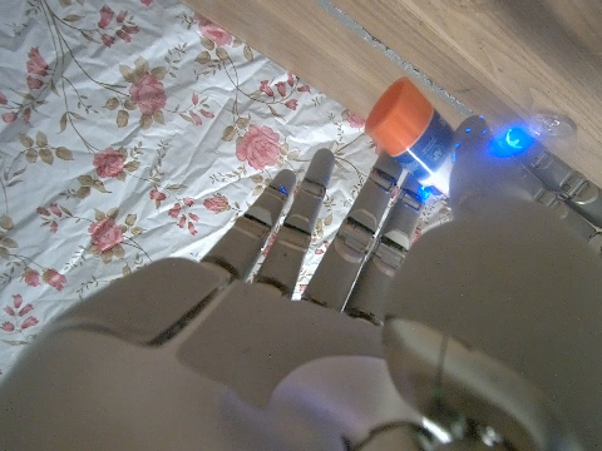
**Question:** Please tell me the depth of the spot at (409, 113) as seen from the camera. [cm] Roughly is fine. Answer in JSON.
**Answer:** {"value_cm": 12}

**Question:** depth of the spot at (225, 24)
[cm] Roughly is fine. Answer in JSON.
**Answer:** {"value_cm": 47}

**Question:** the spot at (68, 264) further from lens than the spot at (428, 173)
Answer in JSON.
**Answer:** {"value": true}

